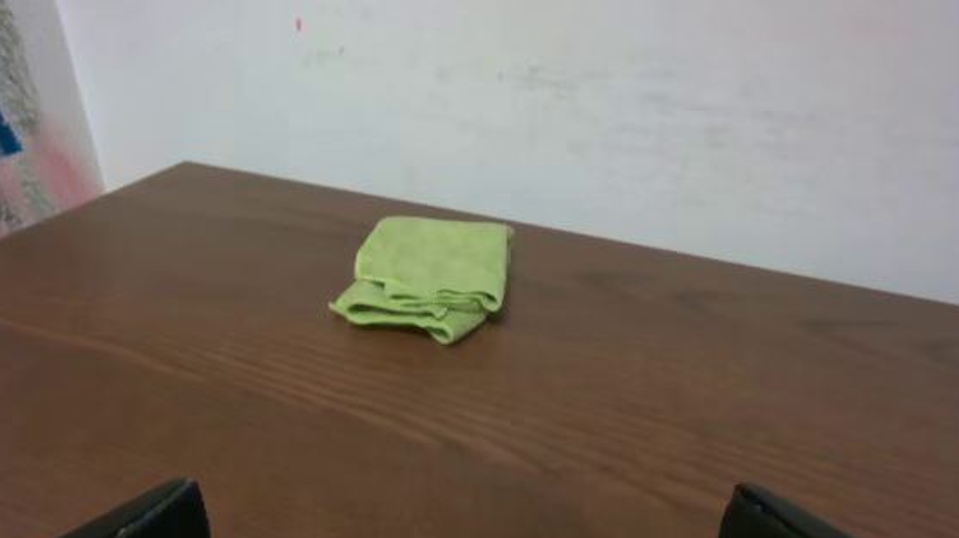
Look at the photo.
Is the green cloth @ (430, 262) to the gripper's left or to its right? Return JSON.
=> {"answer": "left"}
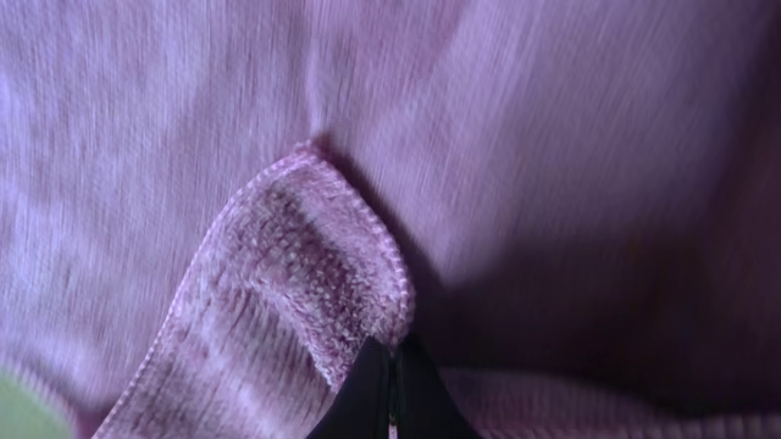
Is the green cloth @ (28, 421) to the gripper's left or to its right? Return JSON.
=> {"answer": "left"}
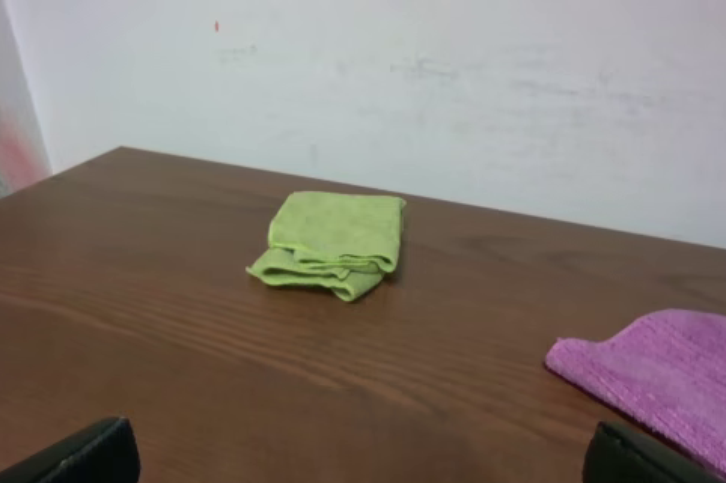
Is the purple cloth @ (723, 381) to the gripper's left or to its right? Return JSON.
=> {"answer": "right"}
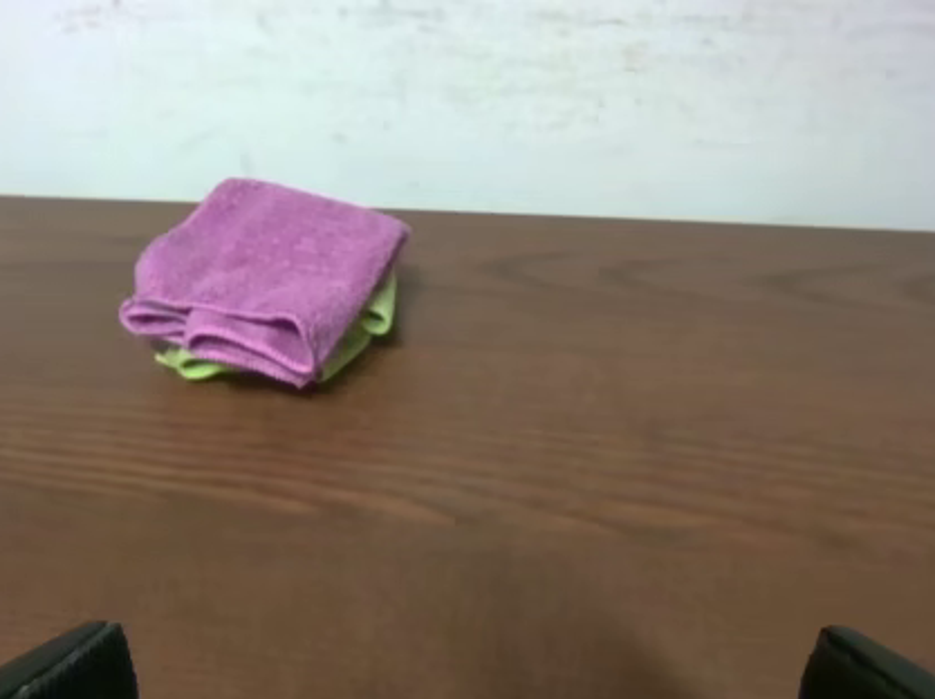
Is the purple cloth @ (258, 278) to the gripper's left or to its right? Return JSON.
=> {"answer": "left"}
